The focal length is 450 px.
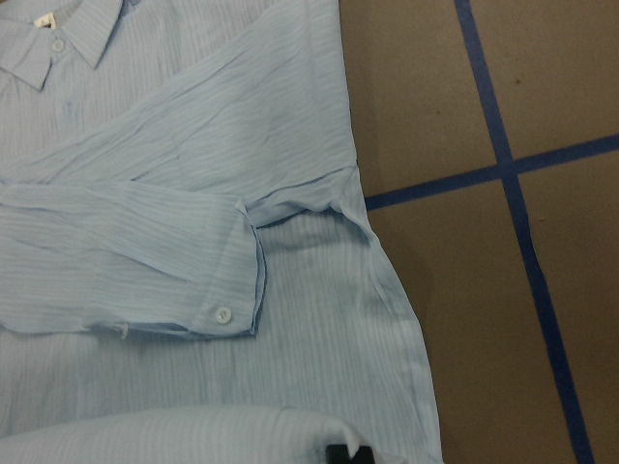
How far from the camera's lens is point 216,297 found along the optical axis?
0.342 m

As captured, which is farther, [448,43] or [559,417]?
[448,43]

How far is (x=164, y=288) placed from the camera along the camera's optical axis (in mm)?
359

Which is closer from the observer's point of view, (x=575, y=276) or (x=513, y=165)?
(x=575, y=276)

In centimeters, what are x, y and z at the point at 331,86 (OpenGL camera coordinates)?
(1.5, 10.7, -33.1)

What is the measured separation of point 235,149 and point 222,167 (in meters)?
0.018

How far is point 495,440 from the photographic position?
275 mm

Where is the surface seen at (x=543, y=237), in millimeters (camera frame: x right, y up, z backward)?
(148, -4, -284)

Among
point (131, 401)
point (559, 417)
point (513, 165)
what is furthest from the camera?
point (131, 401)

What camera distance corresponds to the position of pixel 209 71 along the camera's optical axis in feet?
1.247

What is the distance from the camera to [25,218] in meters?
0.418

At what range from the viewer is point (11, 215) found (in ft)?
1.393

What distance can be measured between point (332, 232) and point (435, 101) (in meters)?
0.119

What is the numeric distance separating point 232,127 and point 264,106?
31 millimetres

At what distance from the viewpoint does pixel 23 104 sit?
44.4 cm

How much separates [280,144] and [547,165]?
0.188m

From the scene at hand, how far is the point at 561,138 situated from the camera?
28.9 centimetres

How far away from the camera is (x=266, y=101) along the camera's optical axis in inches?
14.06

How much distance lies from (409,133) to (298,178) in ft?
0.284

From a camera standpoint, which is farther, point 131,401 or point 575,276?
point 131,401

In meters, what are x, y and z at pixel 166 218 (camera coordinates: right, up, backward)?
(-0.119, 0.010, -0.369)

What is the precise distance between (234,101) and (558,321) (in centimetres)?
28.5

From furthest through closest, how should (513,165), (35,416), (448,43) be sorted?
(35,416)
(448,43)
(513,165)
